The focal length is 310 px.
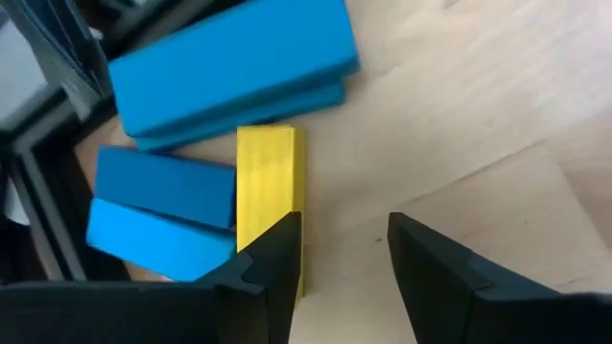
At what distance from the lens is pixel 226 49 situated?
102 mm

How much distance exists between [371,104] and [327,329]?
0.310 ft

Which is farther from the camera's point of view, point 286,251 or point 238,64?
point 238,64

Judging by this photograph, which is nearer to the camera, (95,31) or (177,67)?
(177,67)

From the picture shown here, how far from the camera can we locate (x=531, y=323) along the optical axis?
0.146ft

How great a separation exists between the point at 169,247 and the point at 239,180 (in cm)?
4.4

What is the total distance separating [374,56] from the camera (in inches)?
4.62

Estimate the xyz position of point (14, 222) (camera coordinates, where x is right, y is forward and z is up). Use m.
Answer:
(-0.149, 0.155, -0.024)

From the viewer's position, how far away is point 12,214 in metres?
0.151

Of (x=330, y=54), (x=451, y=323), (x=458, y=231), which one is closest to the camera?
(x=451, y=323)

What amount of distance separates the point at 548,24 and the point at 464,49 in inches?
1.02

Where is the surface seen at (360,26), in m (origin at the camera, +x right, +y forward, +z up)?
(0.020, 0.118, 0.057)

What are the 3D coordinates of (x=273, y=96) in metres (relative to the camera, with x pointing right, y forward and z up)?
(-0.012, 0.106, 0.027)

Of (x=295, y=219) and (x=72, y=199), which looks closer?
(x=295, y=219)

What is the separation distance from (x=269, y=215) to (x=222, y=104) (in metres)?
0.044

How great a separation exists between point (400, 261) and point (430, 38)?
0.261 ft

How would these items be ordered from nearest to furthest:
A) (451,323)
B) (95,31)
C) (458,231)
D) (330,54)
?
1. (451,323)
2. (330,54)
3. (458,231)
4. (95,31)

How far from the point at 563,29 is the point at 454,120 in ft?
0.141

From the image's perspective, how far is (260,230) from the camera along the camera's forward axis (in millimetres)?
119

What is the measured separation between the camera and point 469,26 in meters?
0.107

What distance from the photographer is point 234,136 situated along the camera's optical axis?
135 millimetres

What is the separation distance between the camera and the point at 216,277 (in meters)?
0.062

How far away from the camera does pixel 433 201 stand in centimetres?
11.5
